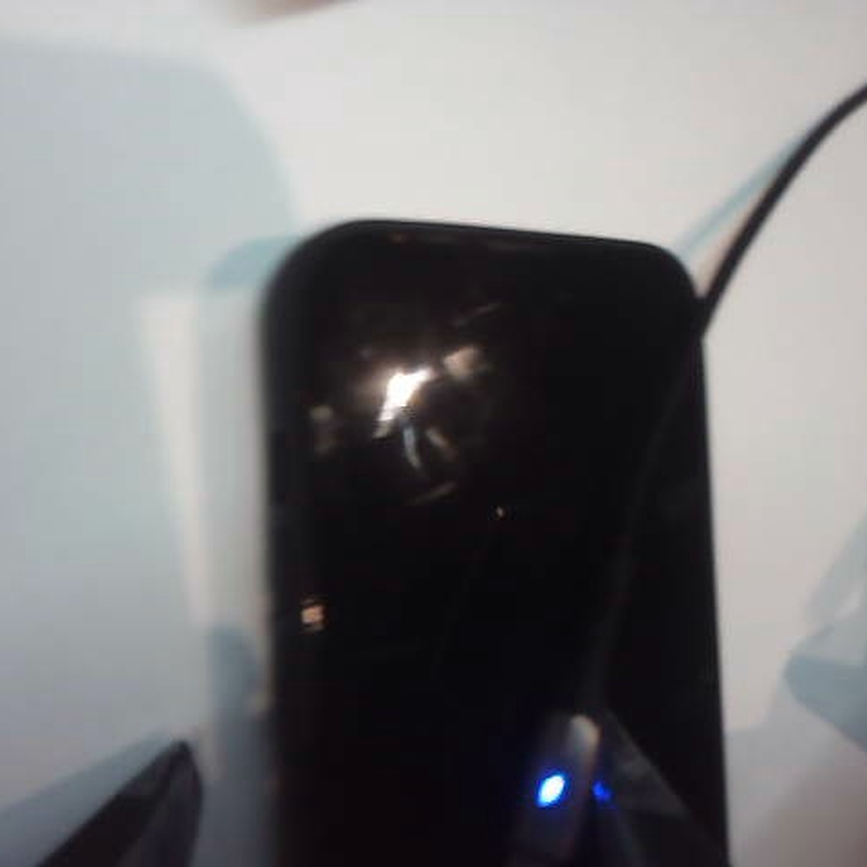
Q1. Which horizontal and vertical shift centers the end effector on the phone at (477, 508)? Roughly is fine. Write numbers in words.
A1. nine millimetres right, then thirteen millimetres up

Q2. remaining TCP advance to the phone at (477, 508)? Roughly is fine. Write numbers in words.
A2. thirty-three millimetres

